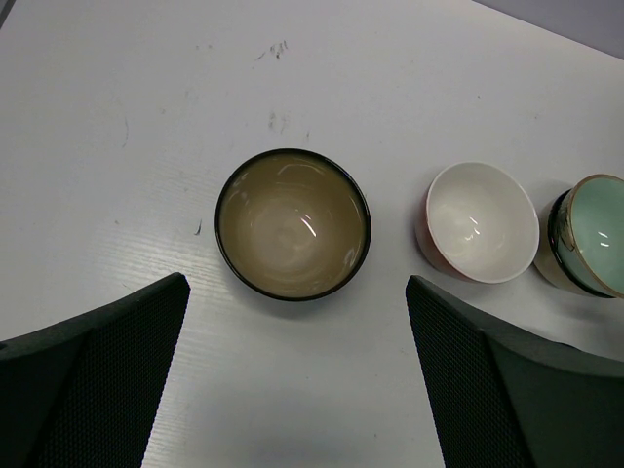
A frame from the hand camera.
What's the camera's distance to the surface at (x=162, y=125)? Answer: Approx. 0.360 m.
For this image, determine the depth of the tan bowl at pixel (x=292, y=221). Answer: Approx. 0.348 m.
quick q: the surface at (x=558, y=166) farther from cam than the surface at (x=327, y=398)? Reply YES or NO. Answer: YES.
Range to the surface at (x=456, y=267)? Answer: Approx. 0.325 m.
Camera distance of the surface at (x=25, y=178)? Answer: Approx. 0.322 m.
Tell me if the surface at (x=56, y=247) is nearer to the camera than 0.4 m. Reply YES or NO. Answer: YES.
